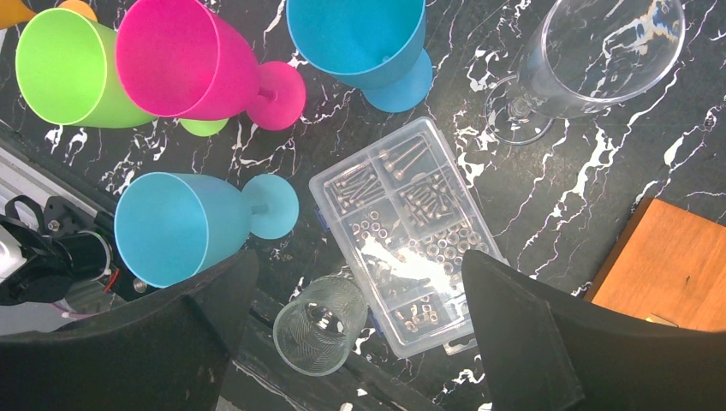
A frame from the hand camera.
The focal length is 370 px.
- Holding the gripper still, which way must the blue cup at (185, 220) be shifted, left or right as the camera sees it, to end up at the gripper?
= right
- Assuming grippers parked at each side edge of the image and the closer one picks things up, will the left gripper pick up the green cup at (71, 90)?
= yes
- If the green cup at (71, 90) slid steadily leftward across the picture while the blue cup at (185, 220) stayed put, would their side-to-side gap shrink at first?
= no
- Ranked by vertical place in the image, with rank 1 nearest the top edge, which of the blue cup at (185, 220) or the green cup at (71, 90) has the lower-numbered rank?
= the green cup
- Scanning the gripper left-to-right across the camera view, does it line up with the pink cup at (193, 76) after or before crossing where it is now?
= before
